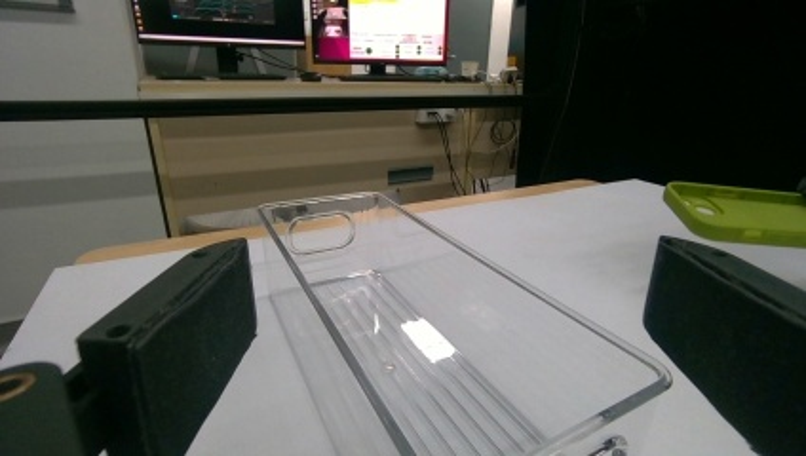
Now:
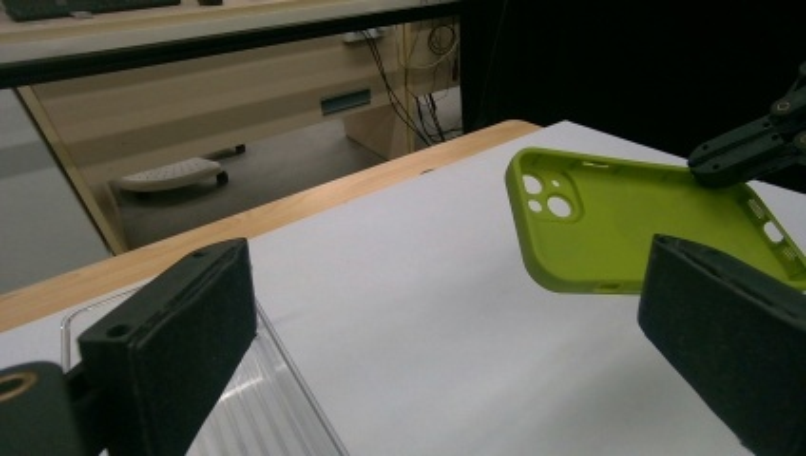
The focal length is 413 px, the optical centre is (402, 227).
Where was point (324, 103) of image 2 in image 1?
[390, 173]
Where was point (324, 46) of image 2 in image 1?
[399, 124]
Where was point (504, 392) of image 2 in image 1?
[609, 329]
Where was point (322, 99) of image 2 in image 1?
[389, 170]
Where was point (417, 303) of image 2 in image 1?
[516, 271]
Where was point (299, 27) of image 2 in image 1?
[387, 100]
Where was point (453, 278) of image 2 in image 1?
[547, 260]
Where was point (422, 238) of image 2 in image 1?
[514, 235]
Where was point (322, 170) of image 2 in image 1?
hidden
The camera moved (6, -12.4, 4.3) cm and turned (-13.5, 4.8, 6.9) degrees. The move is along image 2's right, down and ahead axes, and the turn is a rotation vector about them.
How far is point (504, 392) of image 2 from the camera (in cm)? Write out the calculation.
In image 1: (609, 329)
Lens distortion: small
Without the rotation = (609, 329) rotated by (13.5, -4.8, -6.9) degrees = (568, 206)
Shift in y = 206 - 392 = -186 px
Pixels from centre = 206 - 227 = -21 px
Depth = (focal length * move down - pixels from centre * move ahead) / shift = (413 * (-12.4) - (-21) * 4.3) / (-186) = (-5121.2 - (-90.3)) / (-186) = -5030.9 / (-186) = 27.0 cm
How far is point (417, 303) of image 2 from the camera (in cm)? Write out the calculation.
In image 1: (516, 271)
Lens distortion: small
Without the rotation = (516, 271) rotated by (13.5, -4.8, -6.9) degrees = (479, 162)
Shift in y = 162 - 303 = -141 px
Pixels from centre = 162 - 227 = -65 px
Depth = (focal length * move down - pixels from centre * move ahead) / shift = (413 * (-12.4) - (-65) * 4.3) / (-141) = (-5121.2 - (-279.5)) / (-141) = -4841.7 / (-141) = 34.3 cm
